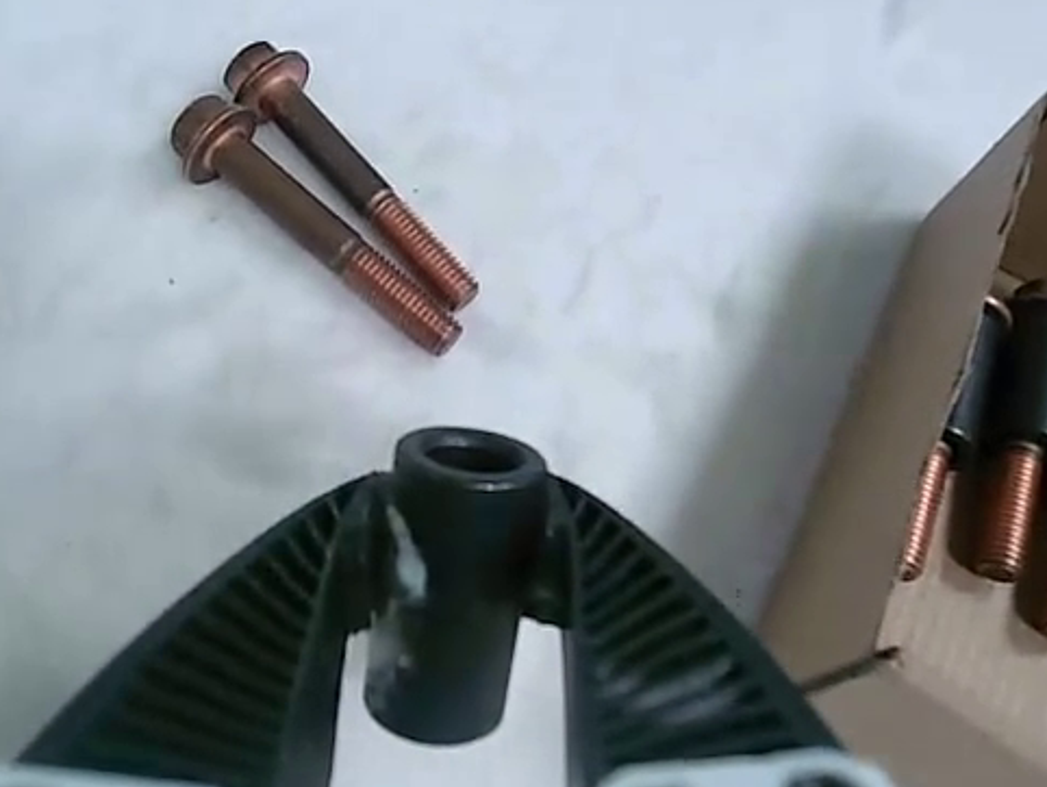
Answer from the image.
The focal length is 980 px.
**Question:** In the real world, how wide is the gripped sleeve, in cm?
**Answer:** 1.9

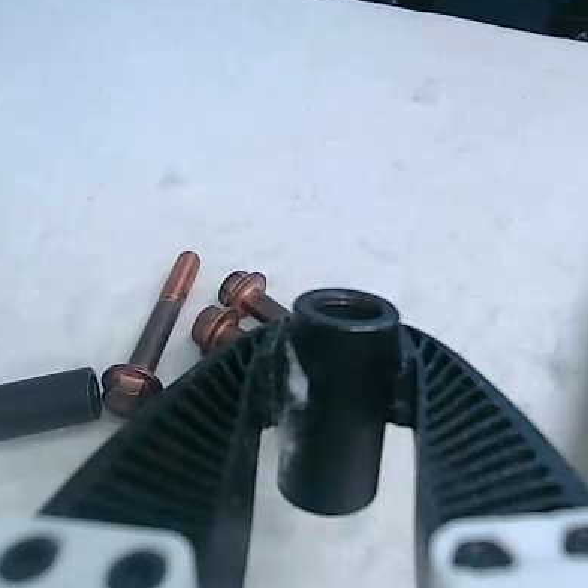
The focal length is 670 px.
**Question:** In the real world, how wide is the sleeve, in cm?
**Answer:** 2.0

